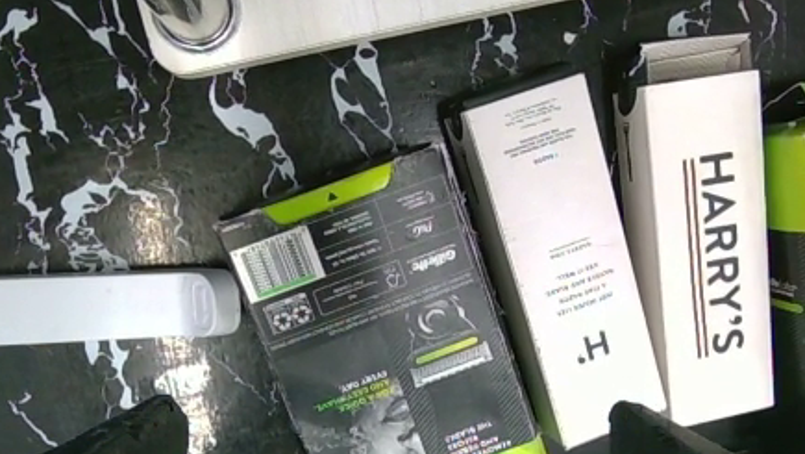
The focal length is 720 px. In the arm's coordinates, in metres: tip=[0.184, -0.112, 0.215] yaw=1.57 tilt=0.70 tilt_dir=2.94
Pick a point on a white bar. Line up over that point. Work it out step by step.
White bar: pixel (21, 308)
Where the gripper would land: (346, 300)
Gap right in the picture ≈ -0.139 m
Gap up in the picture ≈ -0.007 m
Picture right, in the arm's axes = (cos(yaw), sin(yaw)) = (cos(1.57), sin(1.57)) = (0.001, 1.000)
Picture up, in the arm's axes = (-sin(yaw), cos(yaw)) = (-1.000, 0.001)
Move = gap right * picture right + gap up * picture up = -0.139 * (0.001, 1.000) + (-0.007) * (-1.000, 0.001) = (0.007, -0.139) m
Target = tip + move = (0.184, -0.112) + (0.007, -0.139) = (0.191, -0.251) m
Distance to move = sqrt(0.007^2 + (-0.139)^2) = 0.139 m
Already lined up (within 0.02 m)? 0.139 >= 0.02, so no
